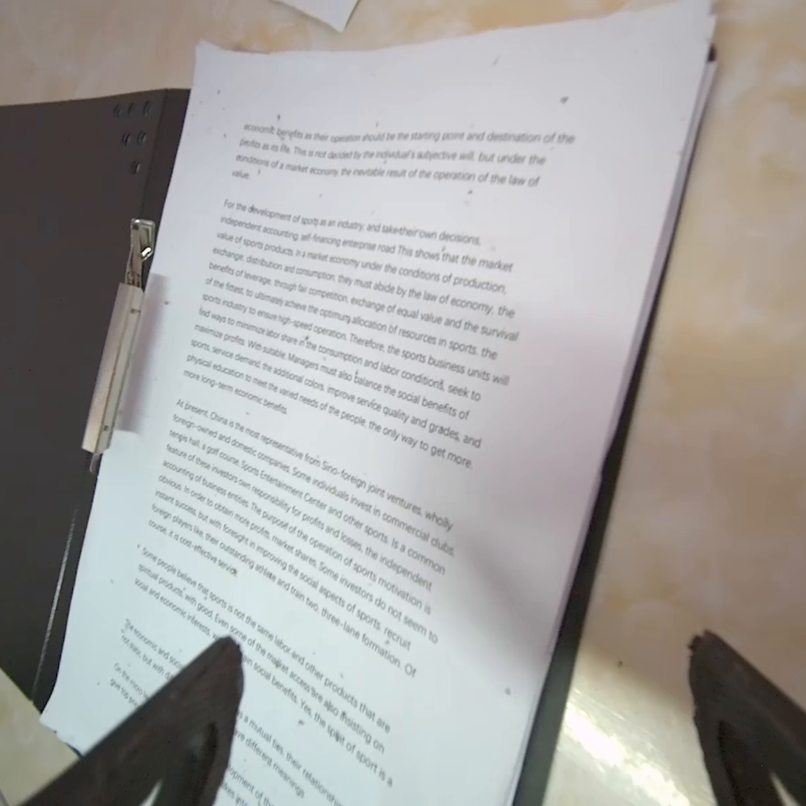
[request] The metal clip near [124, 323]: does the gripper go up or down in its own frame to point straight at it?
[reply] Up.
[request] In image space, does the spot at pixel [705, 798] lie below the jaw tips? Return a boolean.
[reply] True.
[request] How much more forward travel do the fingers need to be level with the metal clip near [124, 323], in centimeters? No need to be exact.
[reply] About 12 cm.
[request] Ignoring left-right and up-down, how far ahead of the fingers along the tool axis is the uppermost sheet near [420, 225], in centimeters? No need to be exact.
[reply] About 11 cm.
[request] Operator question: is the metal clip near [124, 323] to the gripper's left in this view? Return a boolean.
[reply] True
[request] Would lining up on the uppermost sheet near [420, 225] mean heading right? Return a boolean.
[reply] False
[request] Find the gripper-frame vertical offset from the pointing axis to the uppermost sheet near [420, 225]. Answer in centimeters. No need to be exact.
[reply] Up by 7 cm.
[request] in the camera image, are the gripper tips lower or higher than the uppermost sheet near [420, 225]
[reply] Lower.
